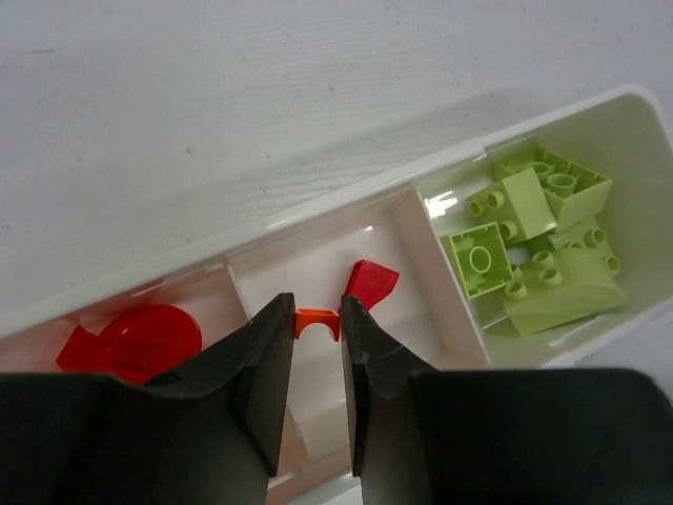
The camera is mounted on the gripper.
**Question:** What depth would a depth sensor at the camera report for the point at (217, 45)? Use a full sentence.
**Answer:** The distance from the camera to the point at (217, 45) comes out to 20.9 cm.

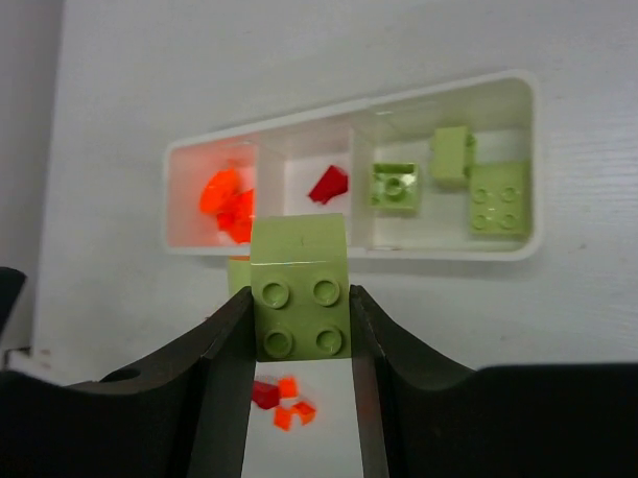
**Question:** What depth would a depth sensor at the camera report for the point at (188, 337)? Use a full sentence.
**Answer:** The distance from the camera to the point at (188, 337) comes out to 9.8 cm.

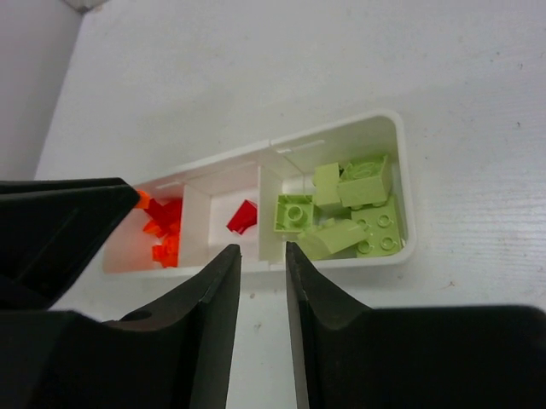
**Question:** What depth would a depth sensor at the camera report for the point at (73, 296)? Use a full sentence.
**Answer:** The distance from the camera to the point at (73, 296) comes out to 44.9 cm.

